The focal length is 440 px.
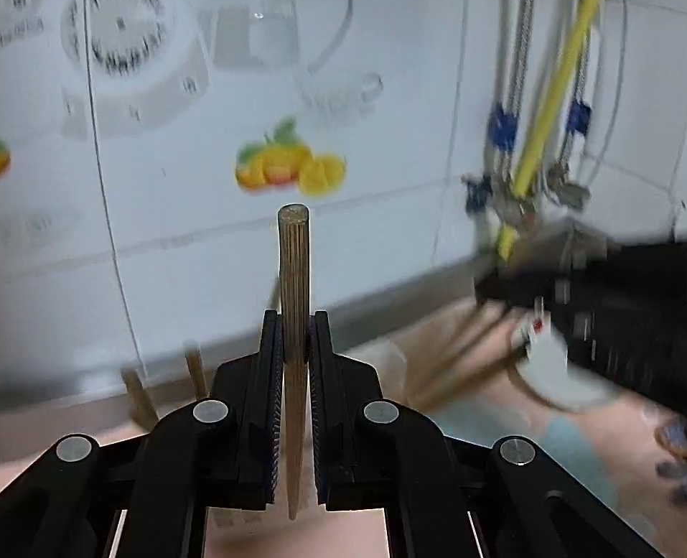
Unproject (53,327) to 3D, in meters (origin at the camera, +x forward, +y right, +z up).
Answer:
(0.292, -0.224, -0.046)

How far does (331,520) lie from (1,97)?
1.385 ft

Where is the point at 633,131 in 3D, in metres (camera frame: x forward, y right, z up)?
(0.519, 0.431, 0.192)

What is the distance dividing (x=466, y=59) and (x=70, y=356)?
0.45m

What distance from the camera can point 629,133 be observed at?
0.53m

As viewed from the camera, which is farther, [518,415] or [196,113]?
[518,415]

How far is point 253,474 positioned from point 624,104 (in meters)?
0.67

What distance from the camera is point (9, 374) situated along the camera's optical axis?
0.942ft

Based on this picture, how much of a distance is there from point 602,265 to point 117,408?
0.36m

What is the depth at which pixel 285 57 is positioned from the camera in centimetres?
28.7

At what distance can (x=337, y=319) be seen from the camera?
436 mm

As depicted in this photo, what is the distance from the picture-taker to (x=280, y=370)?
0.10 metres

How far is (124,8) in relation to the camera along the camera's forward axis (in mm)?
209

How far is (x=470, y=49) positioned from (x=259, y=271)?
0.29 m

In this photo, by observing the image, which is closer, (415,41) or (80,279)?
(80,279)

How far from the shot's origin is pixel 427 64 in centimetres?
36.1

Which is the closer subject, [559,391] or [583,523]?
[583,523]

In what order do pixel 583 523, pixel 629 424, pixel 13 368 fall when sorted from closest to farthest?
pixel 583 523
pixel 13 368
pixel 629 424

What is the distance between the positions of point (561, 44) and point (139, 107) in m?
0.49

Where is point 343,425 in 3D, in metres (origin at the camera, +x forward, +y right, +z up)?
(0.083, 0.000, -0.029)

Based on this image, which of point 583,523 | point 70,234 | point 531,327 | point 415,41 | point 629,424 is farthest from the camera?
point 531,327

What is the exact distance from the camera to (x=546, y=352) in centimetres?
55.0

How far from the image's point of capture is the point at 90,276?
0.29 m
